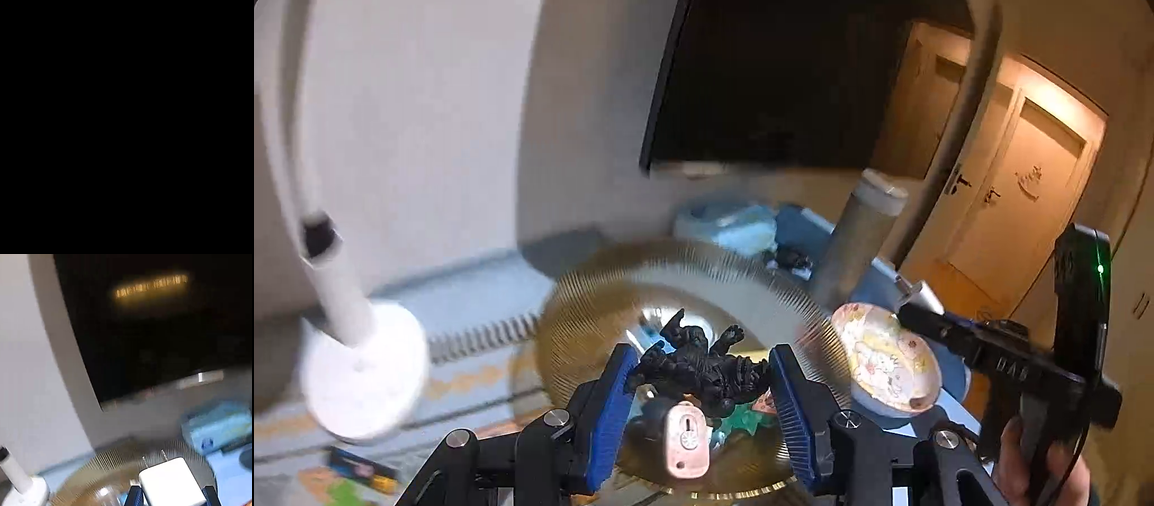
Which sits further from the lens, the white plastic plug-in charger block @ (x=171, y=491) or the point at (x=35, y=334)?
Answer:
The point at (x=35, y=334)
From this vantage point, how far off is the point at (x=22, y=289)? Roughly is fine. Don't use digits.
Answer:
Forty centimetres
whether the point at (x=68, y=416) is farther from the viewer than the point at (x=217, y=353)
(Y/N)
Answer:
Y
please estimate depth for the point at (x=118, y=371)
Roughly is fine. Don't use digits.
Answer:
Thirty-three centimetres
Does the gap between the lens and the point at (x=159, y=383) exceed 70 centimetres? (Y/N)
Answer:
N
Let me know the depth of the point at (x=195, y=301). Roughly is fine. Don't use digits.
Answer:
Thirty centimetres
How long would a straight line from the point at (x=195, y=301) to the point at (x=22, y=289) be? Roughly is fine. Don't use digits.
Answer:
Thirty-five centimetres
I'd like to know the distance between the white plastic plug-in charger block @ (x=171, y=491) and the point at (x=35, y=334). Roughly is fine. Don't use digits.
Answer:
Forty-two centimetres
